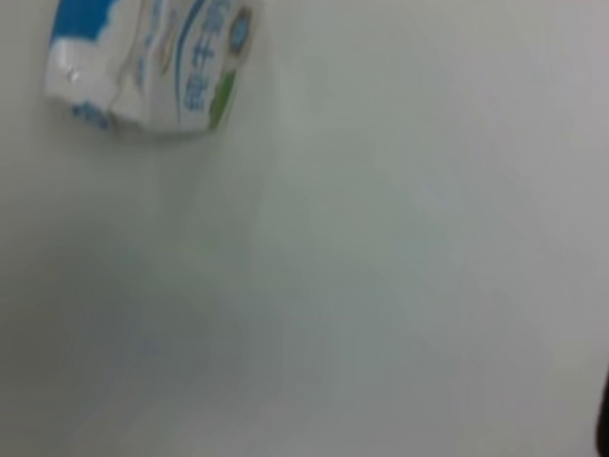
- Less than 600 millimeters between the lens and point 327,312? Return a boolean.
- True
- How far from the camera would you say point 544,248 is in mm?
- Roughly 277 millimeters
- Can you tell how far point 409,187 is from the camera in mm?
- Roughly 283 millimeters
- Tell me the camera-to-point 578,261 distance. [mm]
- Roughly 276 millimeters
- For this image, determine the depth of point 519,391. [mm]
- Roughly 274 millimeters
